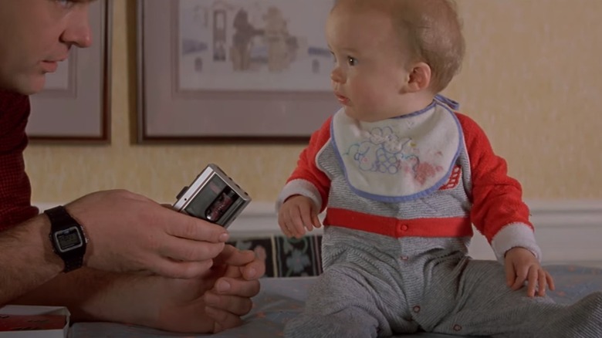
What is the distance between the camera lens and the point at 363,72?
1.13 meters

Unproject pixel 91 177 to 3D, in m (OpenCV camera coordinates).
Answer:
(-0.53, 0.02, 2.04)

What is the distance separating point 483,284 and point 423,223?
0.12 meters

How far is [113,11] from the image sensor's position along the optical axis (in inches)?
78.9

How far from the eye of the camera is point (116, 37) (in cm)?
201

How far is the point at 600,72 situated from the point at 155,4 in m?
1.23

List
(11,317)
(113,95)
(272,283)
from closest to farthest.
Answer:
(11,317), (272,283), (113,95)

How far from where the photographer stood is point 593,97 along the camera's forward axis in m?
2.26

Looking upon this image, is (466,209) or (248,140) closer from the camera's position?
(466,209)

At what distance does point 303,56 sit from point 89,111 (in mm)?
552

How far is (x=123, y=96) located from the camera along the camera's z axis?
2016mm

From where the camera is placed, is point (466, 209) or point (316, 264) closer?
point (466, 209)

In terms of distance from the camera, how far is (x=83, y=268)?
1.33m

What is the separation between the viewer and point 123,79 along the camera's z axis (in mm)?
2016

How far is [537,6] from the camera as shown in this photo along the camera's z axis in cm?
221

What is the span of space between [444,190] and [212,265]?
1.21 feet

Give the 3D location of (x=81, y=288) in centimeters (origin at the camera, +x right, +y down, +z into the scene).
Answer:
(-35, 19, 128)

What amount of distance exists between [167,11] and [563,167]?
3.79 feet

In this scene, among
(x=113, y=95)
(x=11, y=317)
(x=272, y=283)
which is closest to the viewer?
(x=11, y=317)

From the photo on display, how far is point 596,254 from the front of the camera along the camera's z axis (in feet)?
7.55

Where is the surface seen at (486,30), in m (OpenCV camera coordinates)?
(0.50, -0.37, 2.19)

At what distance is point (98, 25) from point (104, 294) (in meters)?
0.93
